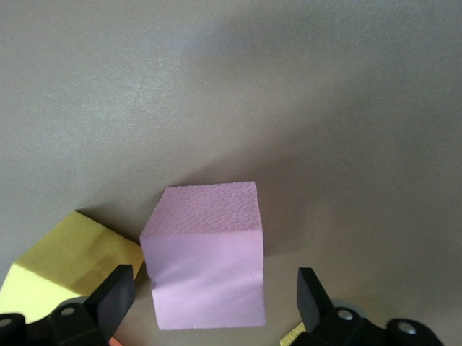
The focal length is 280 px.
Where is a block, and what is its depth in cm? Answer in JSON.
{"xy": [201, 239], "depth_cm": 13.4}
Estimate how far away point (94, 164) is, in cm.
18.3
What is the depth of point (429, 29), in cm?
15.4
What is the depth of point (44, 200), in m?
0.193
